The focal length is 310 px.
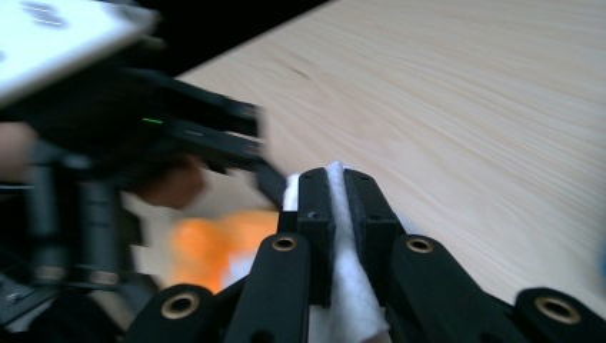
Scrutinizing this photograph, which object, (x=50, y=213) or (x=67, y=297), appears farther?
(x=67, y=297)

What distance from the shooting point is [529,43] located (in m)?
0.348

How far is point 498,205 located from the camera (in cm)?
22.4

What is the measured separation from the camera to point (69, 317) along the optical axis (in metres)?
0.306

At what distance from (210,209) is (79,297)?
0.198 m

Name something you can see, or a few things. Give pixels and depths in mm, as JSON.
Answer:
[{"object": "white wipe", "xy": [343, 285], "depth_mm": 77}]

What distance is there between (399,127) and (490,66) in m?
0.135

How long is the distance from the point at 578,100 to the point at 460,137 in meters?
0.108

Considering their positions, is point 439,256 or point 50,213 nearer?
point 439,256

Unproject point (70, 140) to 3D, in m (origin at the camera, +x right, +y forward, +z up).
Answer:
(-0.106, 0.140, 0.014)

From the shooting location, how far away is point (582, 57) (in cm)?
31.1

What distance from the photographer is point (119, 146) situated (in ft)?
0.481

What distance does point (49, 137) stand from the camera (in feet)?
0.439

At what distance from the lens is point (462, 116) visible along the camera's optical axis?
0.295m

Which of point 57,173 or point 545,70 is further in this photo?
point 545,70

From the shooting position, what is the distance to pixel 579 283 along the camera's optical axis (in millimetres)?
179

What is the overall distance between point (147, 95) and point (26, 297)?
1415 millimetres

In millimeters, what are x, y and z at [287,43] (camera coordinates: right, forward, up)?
(-24, 507, 209)
